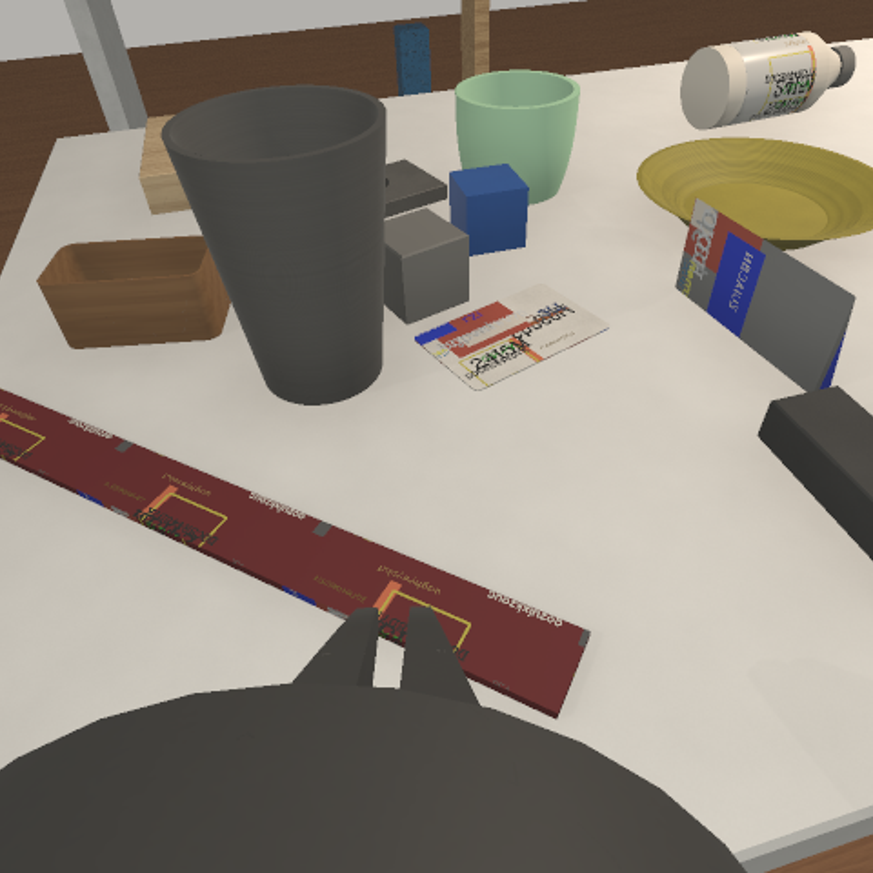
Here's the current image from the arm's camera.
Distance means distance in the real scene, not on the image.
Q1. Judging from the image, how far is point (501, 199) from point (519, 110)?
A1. 0.063 meters.

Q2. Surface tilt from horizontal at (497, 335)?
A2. 0 deg.

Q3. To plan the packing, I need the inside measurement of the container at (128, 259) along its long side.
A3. 0.076 meters.

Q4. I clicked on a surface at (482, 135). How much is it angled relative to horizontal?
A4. 88 deg.

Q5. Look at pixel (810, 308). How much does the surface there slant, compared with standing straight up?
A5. 0 deg.

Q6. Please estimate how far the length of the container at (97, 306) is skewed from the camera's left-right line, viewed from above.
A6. 4 deg.

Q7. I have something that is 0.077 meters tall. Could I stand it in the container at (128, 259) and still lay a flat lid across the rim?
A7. No.

